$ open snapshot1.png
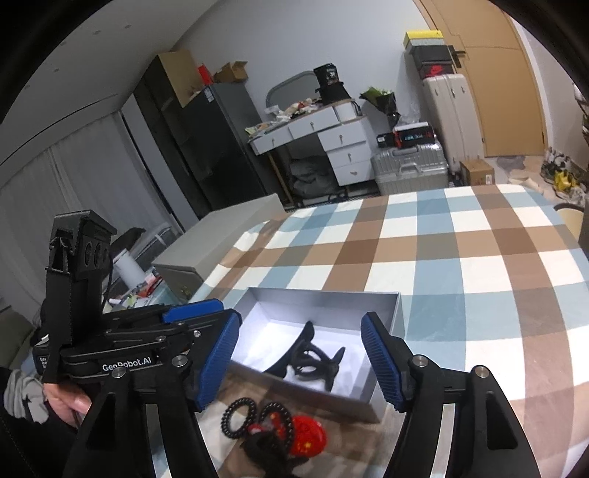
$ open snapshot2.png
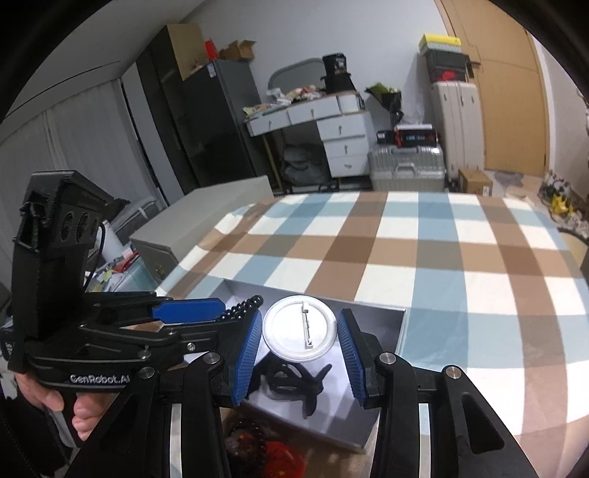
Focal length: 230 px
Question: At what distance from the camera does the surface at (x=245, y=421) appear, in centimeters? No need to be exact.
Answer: 14 centimeters.

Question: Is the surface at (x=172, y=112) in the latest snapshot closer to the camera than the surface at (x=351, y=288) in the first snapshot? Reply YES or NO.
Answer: NO.

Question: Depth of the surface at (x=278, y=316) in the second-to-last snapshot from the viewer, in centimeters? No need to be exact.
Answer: 29 centimeters.

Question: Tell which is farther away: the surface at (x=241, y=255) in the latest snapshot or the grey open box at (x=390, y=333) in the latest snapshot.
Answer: The surface at (x=241, y=255) in the latest snapshot.

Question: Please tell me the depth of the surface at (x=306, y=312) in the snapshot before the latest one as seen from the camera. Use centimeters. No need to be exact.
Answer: 25 centimeters.

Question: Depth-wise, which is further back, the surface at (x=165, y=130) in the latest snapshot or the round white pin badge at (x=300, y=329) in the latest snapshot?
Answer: The surface at (x=165, y=130) in the latest snapshot.

